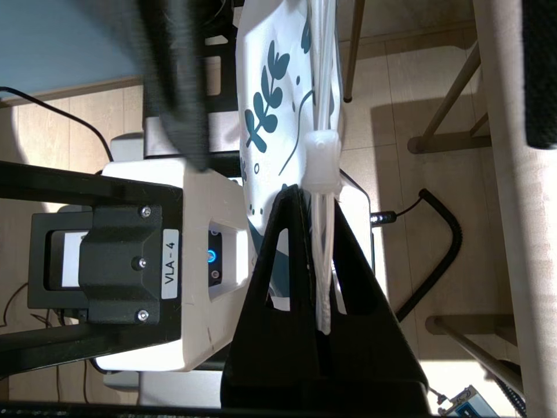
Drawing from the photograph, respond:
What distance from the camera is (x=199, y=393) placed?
1.432 feet

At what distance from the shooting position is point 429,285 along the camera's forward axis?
0.88 m

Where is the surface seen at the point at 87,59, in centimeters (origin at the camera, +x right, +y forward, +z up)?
(-54.5, 104.4, 42.5)

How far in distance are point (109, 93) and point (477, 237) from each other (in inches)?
45.03

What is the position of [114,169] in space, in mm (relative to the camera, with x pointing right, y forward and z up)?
(-113, 253, 27)

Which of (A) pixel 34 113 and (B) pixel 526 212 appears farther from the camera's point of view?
(A) pixel 34 113

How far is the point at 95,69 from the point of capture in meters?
1.10

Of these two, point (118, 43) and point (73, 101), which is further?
point (73, 101)

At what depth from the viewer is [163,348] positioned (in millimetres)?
225

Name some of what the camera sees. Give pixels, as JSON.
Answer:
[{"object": "printed bag", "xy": [277, 99]}]

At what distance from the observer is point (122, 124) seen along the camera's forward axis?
1.16 meters

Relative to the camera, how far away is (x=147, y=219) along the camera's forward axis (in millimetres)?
221

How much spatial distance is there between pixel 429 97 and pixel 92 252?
962 millimetres

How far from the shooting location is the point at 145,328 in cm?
21.1

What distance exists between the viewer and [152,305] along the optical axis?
8.45 inches

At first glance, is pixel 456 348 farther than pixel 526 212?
Yes

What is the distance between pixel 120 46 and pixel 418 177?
2.818ft

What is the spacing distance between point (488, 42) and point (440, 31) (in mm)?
831
